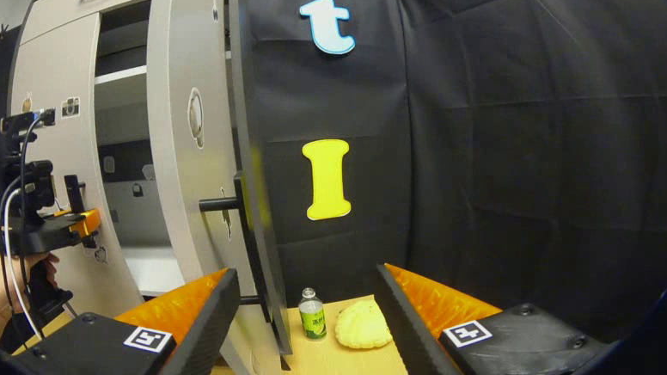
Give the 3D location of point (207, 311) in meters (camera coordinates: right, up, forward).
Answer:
(-0.052, -0.064, 0.090)

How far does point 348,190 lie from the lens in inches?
32.67

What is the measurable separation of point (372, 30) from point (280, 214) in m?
0.749

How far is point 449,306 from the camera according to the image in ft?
0.302

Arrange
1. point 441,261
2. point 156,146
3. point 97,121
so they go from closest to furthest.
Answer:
point 156,146, point 97,121, point 441,261

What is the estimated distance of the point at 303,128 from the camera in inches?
28.69

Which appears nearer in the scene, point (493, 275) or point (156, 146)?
point (156, 146)

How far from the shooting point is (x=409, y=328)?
0.279ft

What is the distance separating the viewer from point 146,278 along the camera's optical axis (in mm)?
358

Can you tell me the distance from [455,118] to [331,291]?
808mm

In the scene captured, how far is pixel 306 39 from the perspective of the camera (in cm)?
65.3

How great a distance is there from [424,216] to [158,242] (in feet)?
2.759

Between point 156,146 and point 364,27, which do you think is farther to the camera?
point 364,27

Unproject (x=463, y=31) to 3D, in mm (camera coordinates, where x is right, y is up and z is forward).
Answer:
(436, 526, 578)

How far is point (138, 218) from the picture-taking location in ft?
1.661

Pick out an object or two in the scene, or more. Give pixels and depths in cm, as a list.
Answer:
- small green-labelled bottle (311, 315): 58.0 cm

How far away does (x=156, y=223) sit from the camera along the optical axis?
1.726 feet

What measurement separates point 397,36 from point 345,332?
106.1 centimetres
